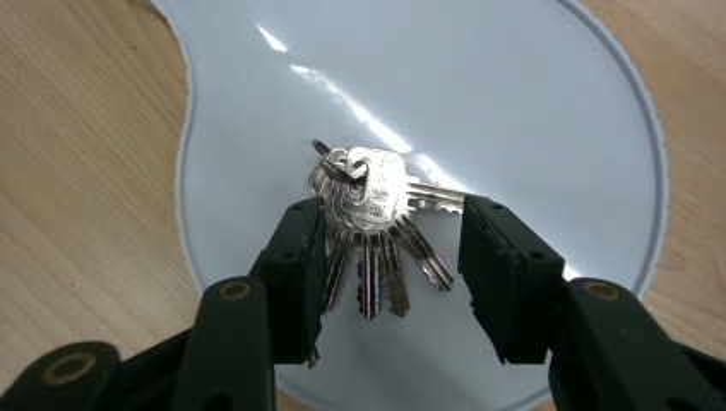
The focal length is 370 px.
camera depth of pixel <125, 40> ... 154mm
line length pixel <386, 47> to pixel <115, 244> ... 134mm
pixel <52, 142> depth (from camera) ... 155mm
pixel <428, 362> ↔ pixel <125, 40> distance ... 175mm
